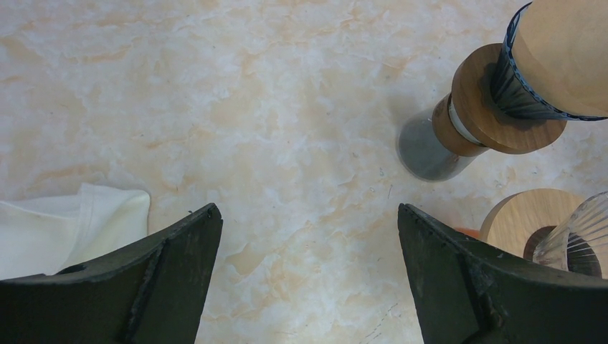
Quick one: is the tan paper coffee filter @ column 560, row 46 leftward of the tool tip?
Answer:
no
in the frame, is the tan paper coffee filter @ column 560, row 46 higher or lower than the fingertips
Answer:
higher
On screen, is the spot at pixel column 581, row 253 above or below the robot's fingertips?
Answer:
below
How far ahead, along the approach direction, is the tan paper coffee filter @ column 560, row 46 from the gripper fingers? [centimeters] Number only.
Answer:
8.4
